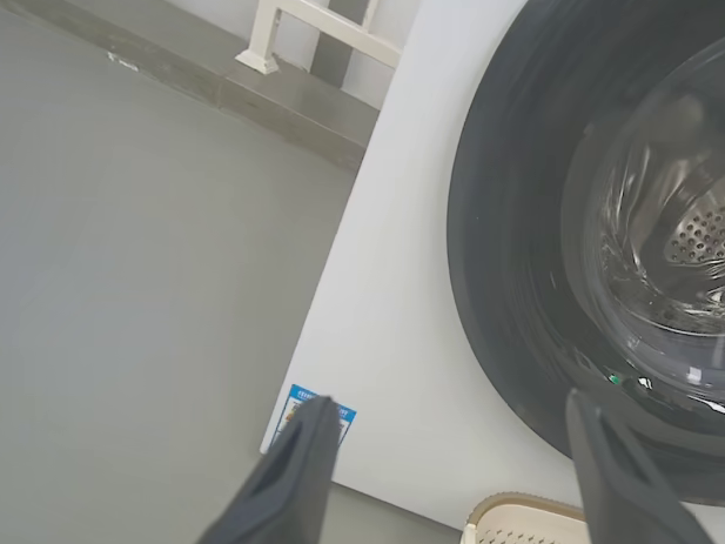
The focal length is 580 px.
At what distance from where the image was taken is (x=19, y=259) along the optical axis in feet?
2.437

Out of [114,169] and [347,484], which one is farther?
[114,169]

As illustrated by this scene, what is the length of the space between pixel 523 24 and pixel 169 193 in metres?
0.719

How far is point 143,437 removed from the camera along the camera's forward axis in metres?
0.604

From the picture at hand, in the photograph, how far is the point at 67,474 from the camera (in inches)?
21.73

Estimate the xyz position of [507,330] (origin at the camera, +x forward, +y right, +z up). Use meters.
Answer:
(0.417, 0.106, -0.043)

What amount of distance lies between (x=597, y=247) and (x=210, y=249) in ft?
1.963

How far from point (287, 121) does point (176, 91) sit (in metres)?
0.231

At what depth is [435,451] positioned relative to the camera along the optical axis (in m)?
0.545

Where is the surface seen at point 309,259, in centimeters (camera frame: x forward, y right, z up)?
(92.8, -7.8, 1.9)

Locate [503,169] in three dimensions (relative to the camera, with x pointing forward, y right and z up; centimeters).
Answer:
(35.9, 8.8, 6.4)

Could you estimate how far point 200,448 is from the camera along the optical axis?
614 millimetres

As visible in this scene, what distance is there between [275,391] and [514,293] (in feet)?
1.264

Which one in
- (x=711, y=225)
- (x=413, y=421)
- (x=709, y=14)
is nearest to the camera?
(x=709, y=14)

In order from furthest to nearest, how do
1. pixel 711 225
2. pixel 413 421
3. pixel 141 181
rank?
pixel 141 181 > pixel 413 421 > pixel 711 225

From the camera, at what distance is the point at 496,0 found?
33.8cm

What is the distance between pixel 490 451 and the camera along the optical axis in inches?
20.76

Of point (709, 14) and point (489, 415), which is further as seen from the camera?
point (489, 415)

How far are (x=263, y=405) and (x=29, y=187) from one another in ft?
1.494

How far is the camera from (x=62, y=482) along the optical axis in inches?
21.45

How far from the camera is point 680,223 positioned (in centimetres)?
41.6

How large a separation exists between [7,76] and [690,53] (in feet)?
3.504

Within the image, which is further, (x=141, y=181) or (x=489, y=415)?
(x=141, y=181)
